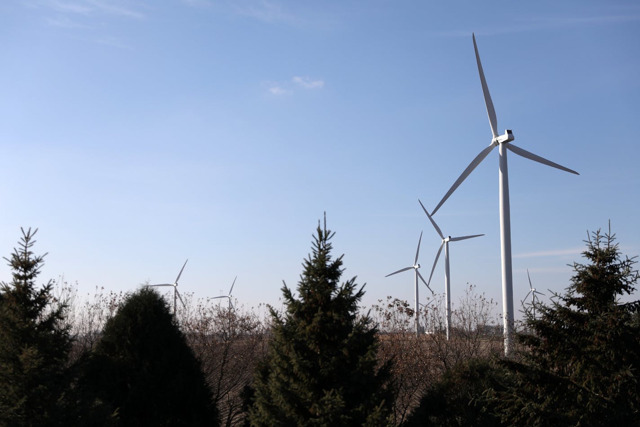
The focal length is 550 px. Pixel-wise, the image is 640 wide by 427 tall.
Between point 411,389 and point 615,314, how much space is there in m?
15.0

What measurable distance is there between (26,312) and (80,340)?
17.0 meters

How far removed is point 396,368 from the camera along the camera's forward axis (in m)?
24.3

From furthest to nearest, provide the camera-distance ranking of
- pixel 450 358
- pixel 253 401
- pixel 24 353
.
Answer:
1. pixel 450 358
2. pixel 253 401
3. pixel 24 353

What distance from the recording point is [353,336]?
11.0 metres

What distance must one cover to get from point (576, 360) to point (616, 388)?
1114 mm

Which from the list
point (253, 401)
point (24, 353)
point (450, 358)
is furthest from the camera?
point (450, 358)

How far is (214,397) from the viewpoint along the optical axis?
26359mm

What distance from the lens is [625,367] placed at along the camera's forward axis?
13.1 meters

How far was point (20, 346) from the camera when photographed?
12.9 meters

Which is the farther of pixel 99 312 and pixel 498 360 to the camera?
pixel 99 312

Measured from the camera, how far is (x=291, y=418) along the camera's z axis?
10.9 m

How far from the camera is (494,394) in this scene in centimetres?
1451

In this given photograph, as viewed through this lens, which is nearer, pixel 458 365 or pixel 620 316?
pixel 620 316

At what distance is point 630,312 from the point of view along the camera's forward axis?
1394 cm

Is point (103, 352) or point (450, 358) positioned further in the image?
point (450, 358)

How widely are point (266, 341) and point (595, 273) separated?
21.6 metres

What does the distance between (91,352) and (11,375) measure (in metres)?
2.29

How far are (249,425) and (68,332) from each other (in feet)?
17.8

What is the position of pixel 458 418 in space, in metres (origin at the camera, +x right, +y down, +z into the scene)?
(4.34, 6.41, 17.19)

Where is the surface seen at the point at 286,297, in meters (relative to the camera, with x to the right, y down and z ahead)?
(-0.72, 1.78, 11.62)

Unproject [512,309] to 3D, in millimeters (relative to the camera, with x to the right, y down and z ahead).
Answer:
(9989, 5000, 28562)

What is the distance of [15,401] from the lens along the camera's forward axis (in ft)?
41.1
